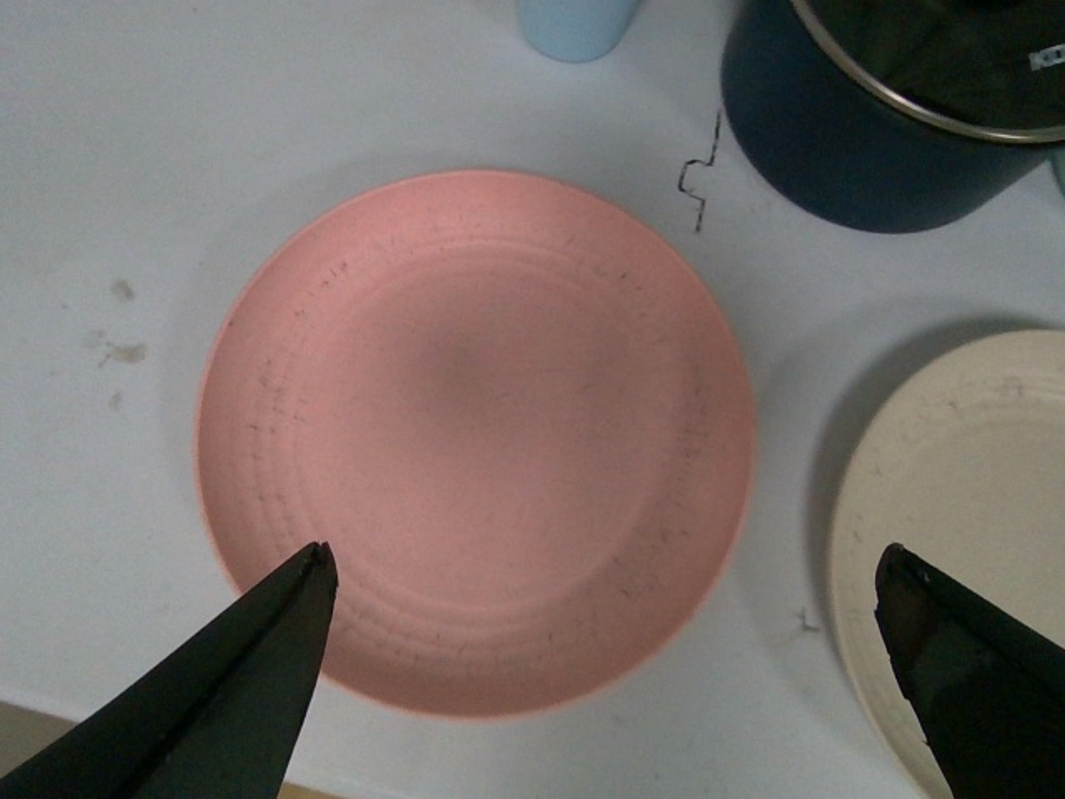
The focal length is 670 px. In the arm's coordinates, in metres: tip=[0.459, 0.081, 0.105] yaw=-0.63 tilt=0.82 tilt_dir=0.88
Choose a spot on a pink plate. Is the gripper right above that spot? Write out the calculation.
Pink plate: at (478, 387)
Going straight down, the gripper lands at: (516, 587)
Gap right in the image ≈ -0.019 m
Gap up in the image ≈ 0.086 m
Image right, in the arm's axes = (cos(yaw), sin(yaw)) = (cos(-0.63), sin(-0.63)) = (0.808, -0.589)
Image up, in the arm's axes = (-sin(yaw), cos(yaw)) = (0.589, 0.808)
Move = gap right · image right + gap up · image up = -0.019 · (0.808, -0.589) + 0.086 · (0.589, 0.808) = (0.035, 0.081) m
Target = tip + move = (0.459, 0.081) + (0.035, 0.081) = (0.494, 0.162) m
Length of the move = √(0.035² + 0.081²) = 0.088 m
Lined up (within 0.02 m)? 0.088 ≥ 0.02, so no
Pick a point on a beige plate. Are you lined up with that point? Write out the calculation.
Beige plate: at (956, 475)
Going straight down, the gripper lands at: (516, 587)
Gap right in the image ≈ 0.196 m
Gap up in the image ≈ 0.051 m
Image right, in the arm's axes = (cos(yaw), sin(yaw)) = (cos(-0.63), sin(-0.63)) = (0.808, -0.589)
Image up, in the arm's axes = (-sin(yaw), cos(yaw)) = (0.589, 0.808)
Move = gap right · image right + gap up · image up = 0.196 · (0.808, -0.589) + 0.051 · (0.589, 0.808) = (0.188, -0.074) m
Target = tip + move = (0.459, 0.081) + (0.188, -0.074) = (0.647, 0.007) m
Length of the move = √(0.188² + (-0.074)²) = 0.202 m
Lined up (within 0.02 m)? 0.202 ≥ 0.02, so no
